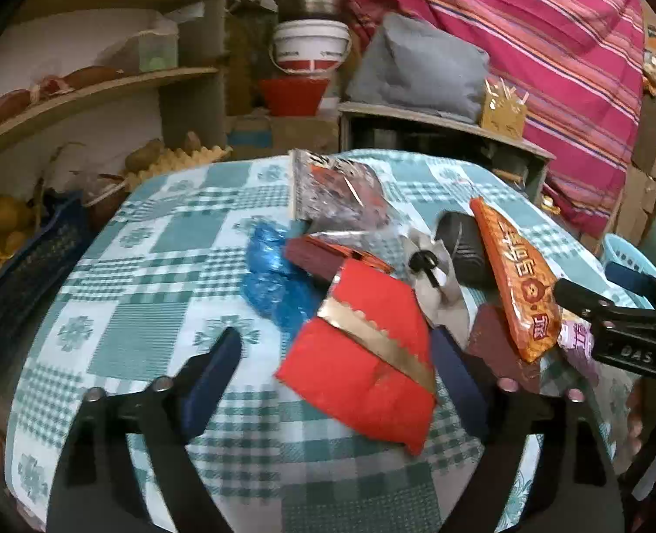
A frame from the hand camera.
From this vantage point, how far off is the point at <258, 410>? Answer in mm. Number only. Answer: 137
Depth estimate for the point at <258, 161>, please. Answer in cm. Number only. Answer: 42.0
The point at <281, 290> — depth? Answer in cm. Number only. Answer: 17.7
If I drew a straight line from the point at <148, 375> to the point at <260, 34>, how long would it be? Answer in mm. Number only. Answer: 1198
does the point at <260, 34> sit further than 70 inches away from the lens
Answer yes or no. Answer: No
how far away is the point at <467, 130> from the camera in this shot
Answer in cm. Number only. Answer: 67.1
